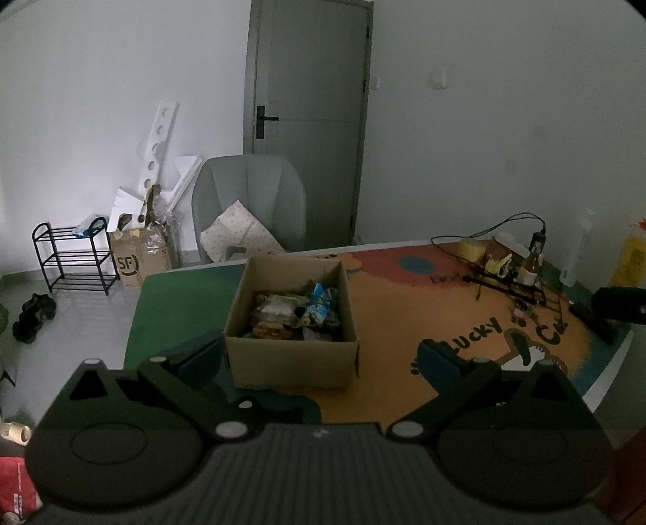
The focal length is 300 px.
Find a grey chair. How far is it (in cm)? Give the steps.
Location: (250, 194)
Edge pixels: (191, 213), (306, 198)
Size in pixels = sqrt((306 - 191)**2 + (213 - 198)**2) = 116 px
Actual size ~ 46.0 cm
Depth = focal length * actual size / size in pixels = 300 * 46.0 / 116 = 119.0 cm
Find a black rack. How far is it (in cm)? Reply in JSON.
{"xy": [73, 259], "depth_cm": 171.0}
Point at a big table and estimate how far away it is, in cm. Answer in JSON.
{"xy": [404, 315], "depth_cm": 53.8}
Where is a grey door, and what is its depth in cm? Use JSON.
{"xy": [311, 101], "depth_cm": 183.8}
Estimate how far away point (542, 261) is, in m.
0.805
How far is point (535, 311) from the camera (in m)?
0.559
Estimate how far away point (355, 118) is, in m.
1.992
